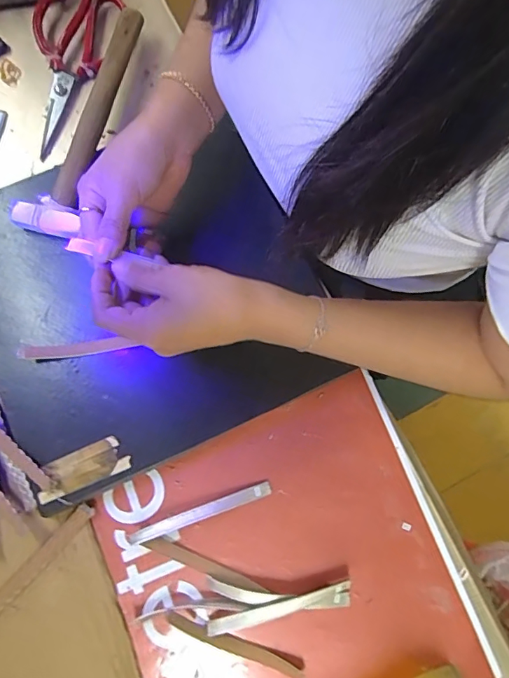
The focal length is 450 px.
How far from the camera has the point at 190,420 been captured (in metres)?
0.409

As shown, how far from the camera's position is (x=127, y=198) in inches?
13.30

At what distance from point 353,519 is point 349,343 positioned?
187 mm

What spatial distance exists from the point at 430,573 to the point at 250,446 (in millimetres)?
197

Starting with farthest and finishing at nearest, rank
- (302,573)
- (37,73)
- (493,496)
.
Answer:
(493,496) > (37,73) > (302,573)

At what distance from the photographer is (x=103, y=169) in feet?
1.118

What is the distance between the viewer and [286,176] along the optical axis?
28.0cm

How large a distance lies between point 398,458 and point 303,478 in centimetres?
9.2

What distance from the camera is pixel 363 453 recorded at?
1.407 ft

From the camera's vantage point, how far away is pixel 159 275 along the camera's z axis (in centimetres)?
31.8

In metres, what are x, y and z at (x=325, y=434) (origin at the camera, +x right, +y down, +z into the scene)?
(0.067, 0.091, 0.432)

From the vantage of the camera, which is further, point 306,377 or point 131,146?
point 306,377

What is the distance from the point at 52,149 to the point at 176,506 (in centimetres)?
38.1

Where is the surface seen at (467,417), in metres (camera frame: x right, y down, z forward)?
(0.542, 0.200, 1.150)

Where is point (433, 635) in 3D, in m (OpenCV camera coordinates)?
(0.159, 0.262, 0.407)

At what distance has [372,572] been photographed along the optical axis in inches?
16.25

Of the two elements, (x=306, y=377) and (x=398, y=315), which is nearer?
(x=398, y=315)

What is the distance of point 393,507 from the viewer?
423 mm

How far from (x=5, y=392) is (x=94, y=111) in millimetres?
281

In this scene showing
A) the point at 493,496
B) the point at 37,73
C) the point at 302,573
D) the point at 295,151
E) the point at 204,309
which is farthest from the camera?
the point at 493,496

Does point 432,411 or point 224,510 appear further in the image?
point 432,411

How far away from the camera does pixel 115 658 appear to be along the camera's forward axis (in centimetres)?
39.8

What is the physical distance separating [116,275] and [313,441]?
0.234m
